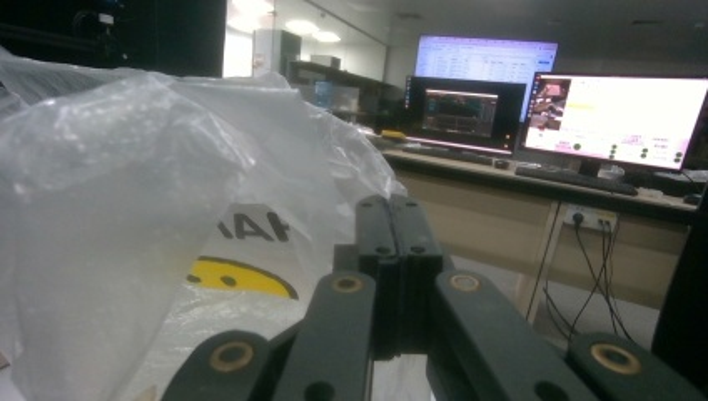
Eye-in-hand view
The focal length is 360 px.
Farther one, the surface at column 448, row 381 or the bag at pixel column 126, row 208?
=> bag at pixel column 126, row 208
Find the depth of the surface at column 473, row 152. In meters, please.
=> 1.933
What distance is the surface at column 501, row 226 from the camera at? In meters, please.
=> 1.625
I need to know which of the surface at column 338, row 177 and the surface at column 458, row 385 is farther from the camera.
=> surface at column 338, row 177
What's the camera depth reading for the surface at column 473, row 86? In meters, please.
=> 1.856
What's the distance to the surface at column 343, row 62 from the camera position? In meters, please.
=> 5.173
